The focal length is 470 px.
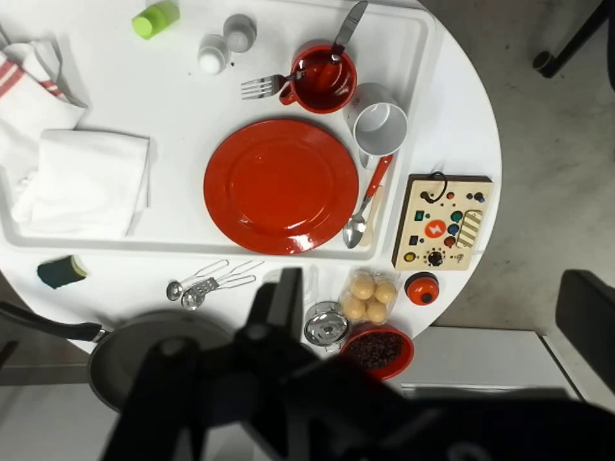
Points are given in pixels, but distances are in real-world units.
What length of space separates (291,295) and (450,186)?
0.711 metres

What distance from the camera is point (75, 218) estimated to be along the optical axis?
774 mm

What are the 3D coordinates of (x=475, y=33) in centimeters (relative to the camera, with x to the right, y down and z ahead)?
(50.5, -59.4, 138.7)

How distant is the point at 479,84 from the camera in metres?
0.728

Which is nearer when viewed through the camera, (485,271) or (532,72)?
(532,72)

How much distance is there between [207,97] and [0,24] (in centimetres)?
27.2

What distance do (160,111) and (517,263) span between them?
1635mm

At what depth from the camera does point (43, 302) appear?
907mm

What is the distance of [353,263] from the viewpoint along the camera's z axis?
88.4cm

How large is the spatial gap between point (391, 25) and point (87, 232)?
58.1 centimetres

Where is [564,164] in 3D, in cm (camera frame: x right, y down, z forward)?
(93.2, -23.9, 165.0)

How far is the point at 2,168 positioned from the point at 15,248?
0.446 ft

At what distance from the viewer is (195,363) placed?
0.106 m

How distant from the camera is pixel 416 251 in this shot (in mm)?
864

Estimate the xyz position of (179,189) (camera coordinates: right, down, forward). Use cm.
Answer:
(-20.9, -6.7, 79.0)

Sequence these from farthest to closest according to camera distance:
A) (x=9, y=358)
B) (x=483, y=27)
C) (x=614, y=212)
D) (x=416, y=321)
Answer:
(x=9, y=358) → (x=614, y=212) → (x=483, y=27) → (x=416, y=321)

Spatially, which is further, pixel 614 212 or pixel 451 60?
pixel 614 212

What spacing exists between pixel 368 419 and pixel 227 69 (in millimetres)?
674

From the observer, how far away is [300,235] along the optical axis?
0.842 meters

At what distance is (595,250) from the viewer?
187.7cm

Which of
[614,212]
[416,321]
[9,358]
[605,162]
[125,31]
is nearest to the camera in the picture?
[125,31]

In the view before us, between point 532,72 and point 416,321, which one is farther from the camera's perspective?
point 532,72

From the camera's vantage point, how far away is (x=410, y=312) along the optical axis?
98.0 centimetres
